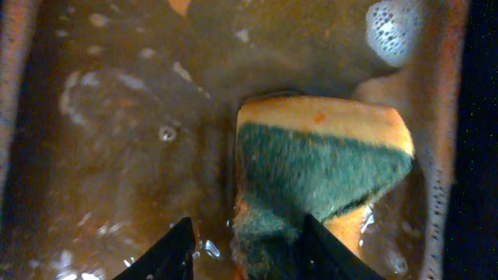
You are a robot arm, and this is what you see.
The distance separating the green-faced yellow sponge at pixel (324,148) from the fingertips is 4 cm.
